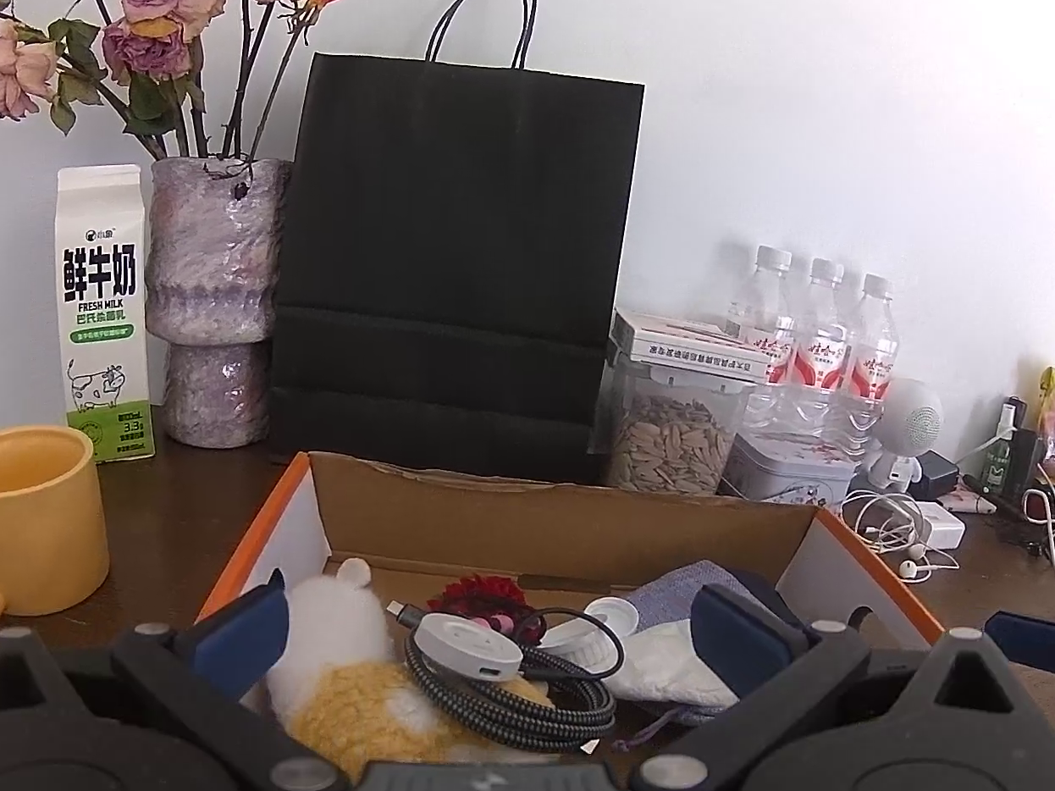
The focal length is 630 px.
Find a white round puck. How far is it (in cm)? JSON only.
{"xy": [474, 644], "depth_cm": 22.2}
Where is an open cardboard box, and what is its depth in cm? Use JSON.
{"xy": [563, 525], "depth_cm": 36.9}
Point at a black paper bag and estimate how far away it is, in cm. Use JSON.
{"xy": [461, 258], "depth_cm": 45.3}
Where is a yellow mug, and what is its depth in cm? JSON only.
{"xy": [25, 521], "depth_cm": 25.3}
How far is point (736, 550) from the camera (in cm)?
38.2
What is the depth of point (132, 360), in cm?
43.5
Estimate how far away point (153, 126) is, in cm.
40.1
